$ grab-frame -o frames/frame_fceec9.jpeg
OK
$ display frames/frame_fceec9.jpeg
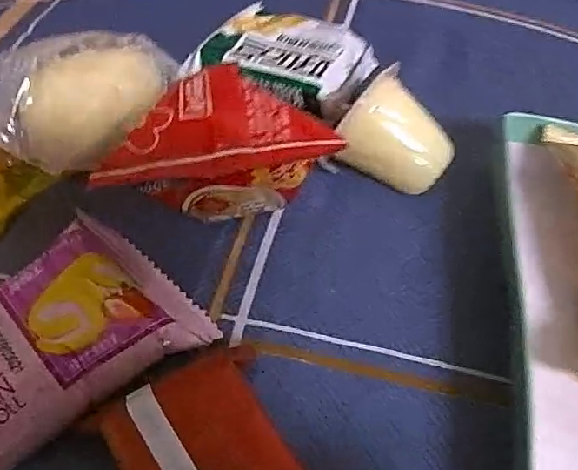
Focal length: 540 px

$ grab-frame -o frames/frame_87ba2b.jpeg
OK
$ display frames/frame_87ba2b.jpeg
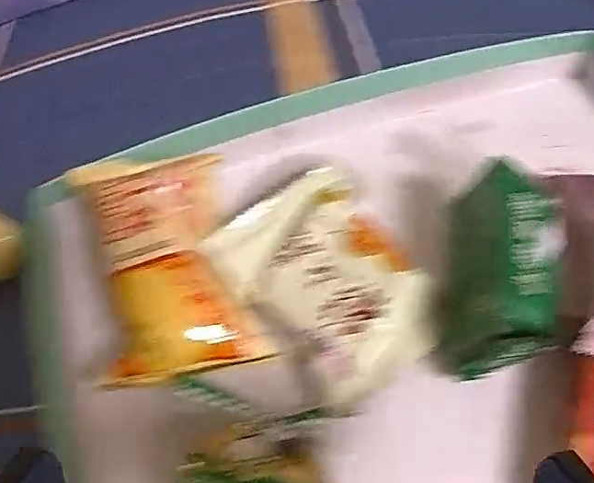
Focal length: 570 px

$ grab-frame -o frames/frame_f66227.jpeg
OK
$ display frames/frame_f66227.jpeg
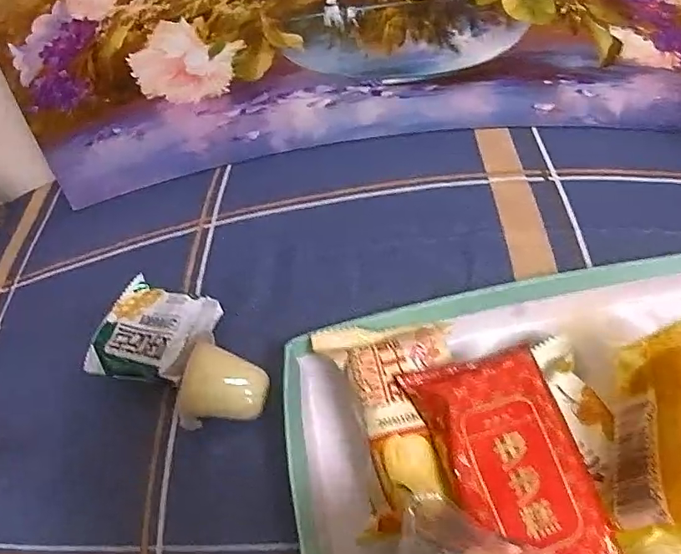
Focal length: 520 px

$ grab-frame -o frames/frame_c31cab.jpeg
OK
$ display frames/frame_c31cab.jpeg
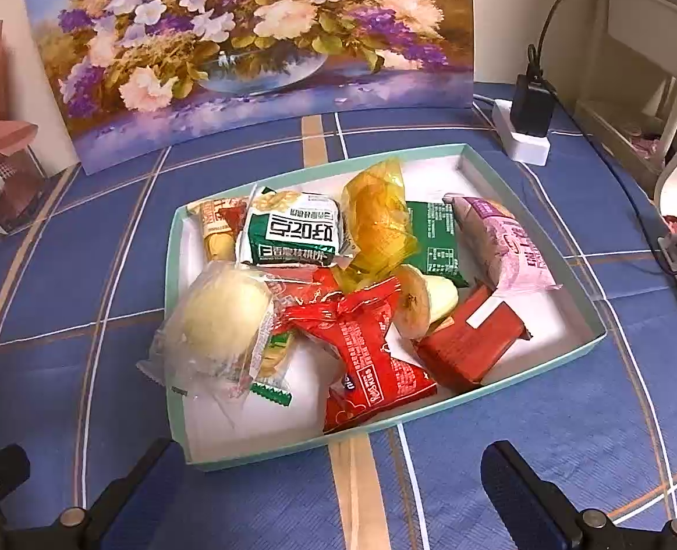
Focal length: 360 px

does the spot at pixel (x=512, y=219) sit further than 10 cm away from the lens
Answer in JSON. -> {"result": true}
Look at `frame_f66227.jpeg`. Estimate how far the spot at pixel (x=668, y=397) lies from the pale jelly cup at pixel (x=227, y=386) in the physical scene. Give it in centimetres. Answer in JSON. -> {"result_cm": 19.5}
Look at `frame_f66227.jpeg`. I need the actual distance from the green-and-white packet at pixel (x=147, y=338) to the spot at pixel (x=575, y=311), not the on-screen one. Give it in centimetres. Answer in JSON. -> {"result_cm": 23.1}
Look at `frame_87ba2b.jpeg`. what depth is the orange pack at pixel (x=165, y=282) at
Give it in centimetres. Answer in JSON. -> {"result_cm": 19.4}
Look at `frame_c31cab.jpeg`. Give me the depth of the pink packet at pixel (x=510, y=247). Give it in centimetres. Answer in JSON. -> {"result_cm": 22.9}
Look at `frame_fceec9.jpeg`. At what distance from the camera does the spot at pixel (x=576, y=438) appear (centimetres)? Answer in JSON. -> {"result_cm": 14.1}
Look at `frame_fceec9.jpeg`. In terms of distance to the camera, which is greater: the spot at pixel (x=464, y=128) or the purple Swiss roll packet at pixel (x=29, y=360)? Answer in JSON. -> {"result": "spot at pixel (x=464, y=128)"}
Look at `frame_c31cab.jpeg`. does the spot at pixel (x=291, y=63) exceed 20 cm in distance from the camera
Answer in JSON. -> {"result": true}
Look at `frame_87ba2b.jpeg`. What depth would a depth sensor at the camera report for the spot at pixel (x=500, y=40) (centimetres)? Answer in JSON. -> {"result_cm": 29.7}
